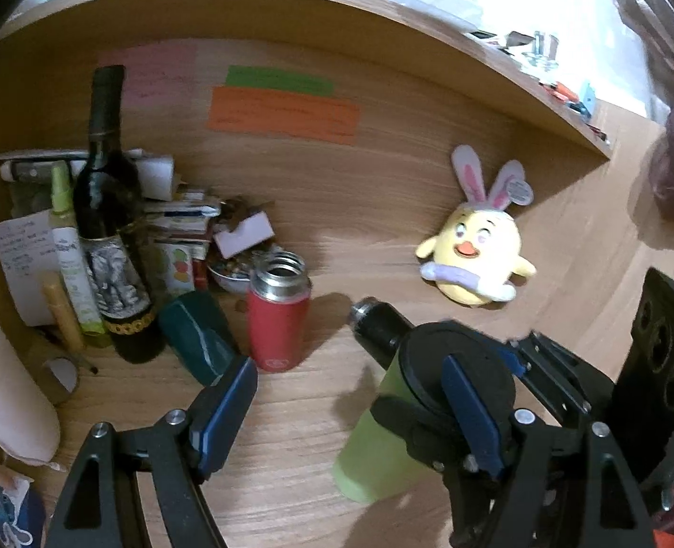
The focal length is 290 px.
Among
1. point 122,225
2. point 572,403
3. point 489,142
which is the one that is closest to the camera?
point 572,403

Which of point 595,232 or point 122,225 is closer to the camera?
point 122,225

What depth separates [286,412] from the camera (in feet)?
0.889

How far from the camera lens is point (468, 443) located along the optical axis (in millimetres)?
75

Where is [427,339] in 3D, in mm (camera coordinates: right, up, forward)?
(44, -32, 134)

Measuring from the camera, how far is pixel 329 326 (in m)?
0.392

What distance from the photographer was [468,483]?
3.00 inches

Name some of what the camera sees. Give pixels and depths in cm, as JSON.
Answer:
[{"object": "red flask", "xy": [279, 316], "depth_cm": 25.8}, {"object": "wine bottle", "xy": [111, 231], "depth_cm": 18.2}, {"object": "black flask", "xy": [381, 333], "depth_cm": 31.4}, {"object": "toppled teal cup", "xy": [198, 340], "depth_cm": 25.0}, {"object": "yellow plush chick", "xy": [478, 255], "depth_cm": 43.1}]

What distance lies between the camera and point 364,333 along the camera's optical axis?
1.083 ft

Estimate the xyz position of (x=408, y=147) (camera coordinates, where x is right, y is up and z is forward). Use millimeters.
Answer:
(113, 205, 428)

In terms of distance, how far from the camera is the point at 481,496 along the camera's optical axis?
6.9 centimetres

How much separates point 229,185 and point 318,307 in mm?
220

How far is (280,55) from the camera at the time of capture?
0.962 feet

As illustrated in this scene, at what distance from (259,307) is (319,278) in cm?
23.2

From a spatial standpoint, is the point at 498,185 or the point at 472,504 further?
the point at 498,185

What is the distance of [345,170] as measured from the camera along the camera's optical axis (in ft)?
1.395

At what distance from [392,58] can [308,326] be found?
1.166 ft

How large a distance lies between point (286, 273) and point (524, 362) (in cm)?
20.2
